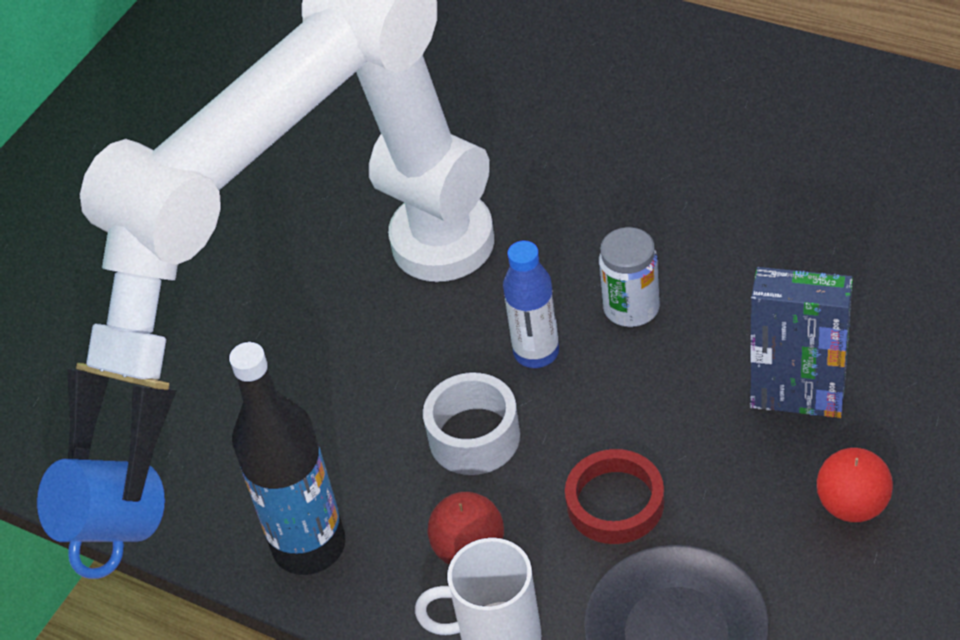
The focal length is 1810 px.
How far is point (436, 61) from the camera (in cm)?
227.6
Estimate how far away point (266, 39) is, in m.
2.34
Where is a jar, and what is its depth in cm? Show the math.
Position in the image: (629, 277)
Edges: (625, 228), (633, 325)
Apparent size = √((633 − 625)² + (325 − 228)²) = 97 px
Actual size ≈ 10.9 cm
Depth = focal length × actual size / apparent size = 1810 × 10.9 / 97 = 203.4 cm
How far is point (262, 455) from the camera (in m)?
1.66
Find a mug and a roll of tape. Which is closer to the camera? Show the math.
Mug: at (96, 508), depth ≈ 168.2 cm
Roll of tape: at (467, 398), depth ≈ 190.3 cm
Compare the depths: 168.2 < 190.3
Closer to the camera: mug
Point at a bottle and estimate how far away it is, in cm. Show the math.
Position in the image: (284, 470)
Edges: (242, 471), (318, 444)
Apparent size = √((318 − 242)² + (471 − 444)²) = 81 px
Actual size ≈ 7.5 cm
Depth = focal length × actual size / apparent size = 1810 × 7.5 / 81 = 167.6 cm
